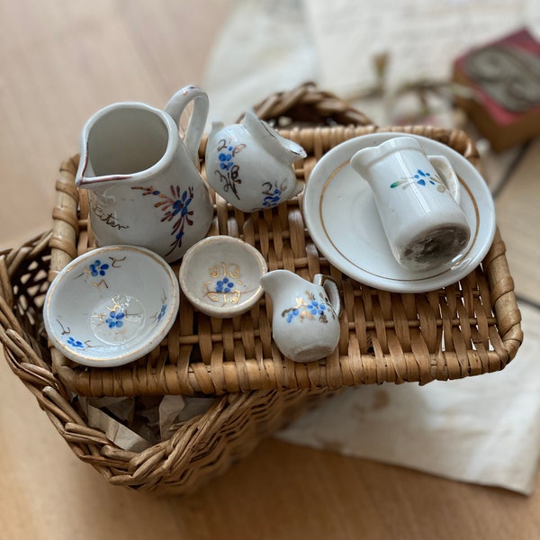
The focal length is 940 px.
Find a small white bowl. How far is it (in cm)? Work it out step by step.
Pixel: (112, 305)
Endpoints: (49, 336), (173, 274)
Size in pixels = sqrt((173 - 49)^2 + (336 - 274)^2) = 139 px
Real size: about 4.8 cm
Distance from the camera = focal length * real size / size in pixels = 940 * 4.8 / 139 = 32.5 cm
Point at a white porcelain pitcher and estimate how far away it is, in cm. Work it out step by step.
Pixel: (147, 175)
Endpoints: (139, 103), (156, 252)
Size in pixels = sqrt((156 - 139)^2 + (252 - 103)^2) = 150 px
Real size: about 5.2 cm
Distance from the camera = focal length * real size / size in pixels = 940 * 5.2 / 150 = 32.6 cm
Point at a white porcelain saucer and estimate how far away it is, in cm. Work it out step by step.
Pixel: (363, 226)
Endpoints: (303, 204), (492, 238)
Size in pixels = sqrt((492 - 303)^2 + (238 - 204)^2) = 192 px
Real size: about 7.0 cm
Distance from the camera = focal length * real size / size in pixels = 940 * 7.0 / 192 = 34.3 cm
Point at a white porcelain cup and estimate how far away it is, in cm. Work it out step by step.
Pixel: (415, 202)
Endpoints: (384, 141), (445, 262)
Size in pixels = sqrt((445 - 384)^2 + (262 - 141)^2) = 136 px
Real size: about 4.6 cm
Distance from the camera = focal length * real size / size in pixels = 940 * 4.6 / 136 = 31.8 cm
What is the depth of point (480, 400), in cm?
42.2
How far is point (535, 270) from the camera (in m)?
0.451
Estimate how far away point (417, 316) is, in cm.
33.6
